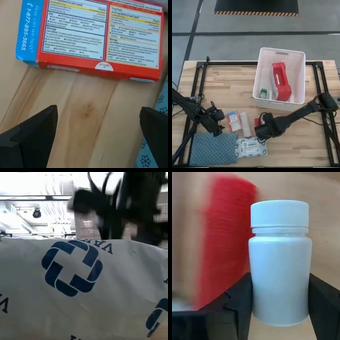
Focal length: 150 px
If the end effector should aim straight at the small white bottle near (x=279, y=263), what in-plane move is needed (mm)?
left by 4 / up by 25
